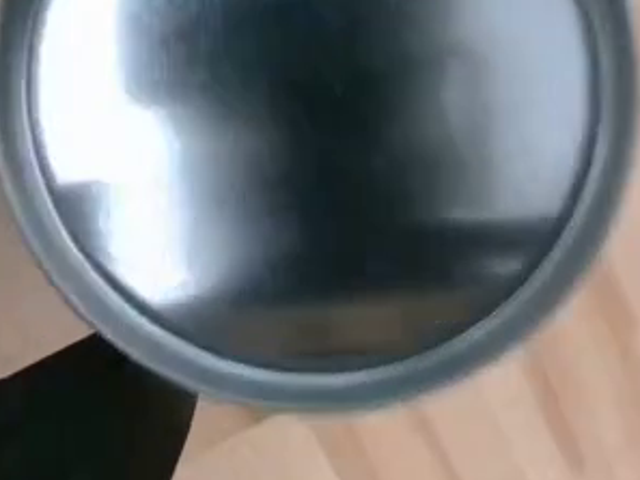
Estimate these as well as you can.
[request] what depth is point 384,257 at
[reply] roughly 84 mm
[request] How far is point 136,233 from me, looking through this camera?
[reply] roughly 82 mm
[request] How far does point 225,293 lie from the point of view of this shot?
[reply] roughly 83 mm
